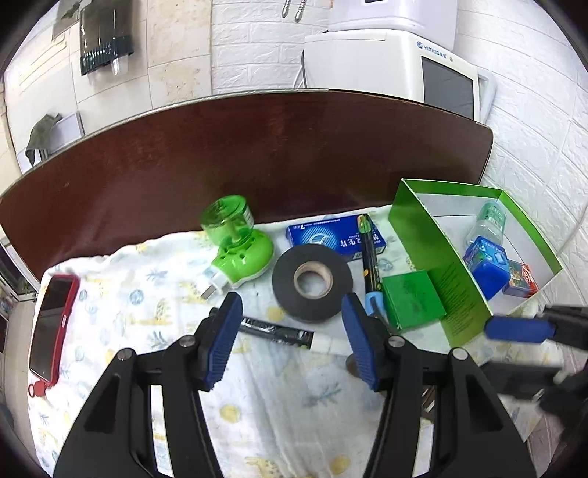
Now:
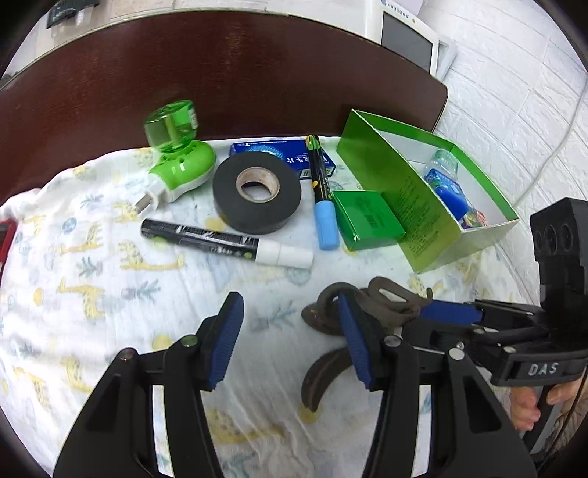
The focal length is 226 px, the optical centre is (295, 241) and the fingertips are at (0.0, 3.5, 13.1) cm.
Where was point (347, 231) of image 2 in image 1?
[392, 319]
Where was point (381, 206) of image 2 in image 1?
[425, 287]
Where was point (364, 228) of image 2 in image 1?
[407, 315]
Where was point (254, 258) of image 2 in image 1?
[309, 348]
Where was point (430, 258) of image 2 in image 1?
[468, 338]
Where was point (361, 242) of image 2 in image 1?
[403, 329]
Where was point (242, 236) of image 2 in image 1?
[299, 330]
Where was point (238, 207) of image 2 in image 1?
[296, 302]
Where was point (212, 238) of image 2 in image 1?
[273, 331]
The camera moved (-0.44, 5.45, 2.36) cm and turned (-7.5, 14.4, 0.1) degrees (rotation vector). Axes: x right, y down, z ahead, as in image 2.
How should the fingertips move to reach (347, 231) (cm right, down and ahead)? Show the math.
Same point in image 1: (392, 319)
Lens distortion: too large to triangulate
Depth ≈ 19.1 cm
Right of the camera = (x - centre x) × depth / focal length = (347 - 295) × 19.1 / 226 = 4.4 cm
Down from the camera = (y - centre y) × depth / focal length = (231 - 241) × 19.1 / 226 = -0.8 cm
From the fingertips = (right, down, depth) - fingertips = (4.4, -0.8, 19.1) - (0.0, 3.5, 13.1) = (4.4, -4.3, 6.0) cm
If I closed now, would that point be between the fingertips? no
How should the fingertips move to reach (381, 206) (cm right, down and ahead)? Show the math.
Same point in image 1: (425, 287)
Lens distortion: too large to triangulate
Depth ≈ 21.2 cm
Right of the camera ≈ 8.6 cm
Down from the camera ≈ -3.5 cm
From the fingertips = (right, down, depth) - fingertips = (8.6, -3.5, 21.2) - (0.0, 3.5, 13.1) = (8.6, -7.0, 8.1) cm
If I closed now, would that point be between the fingertips? no
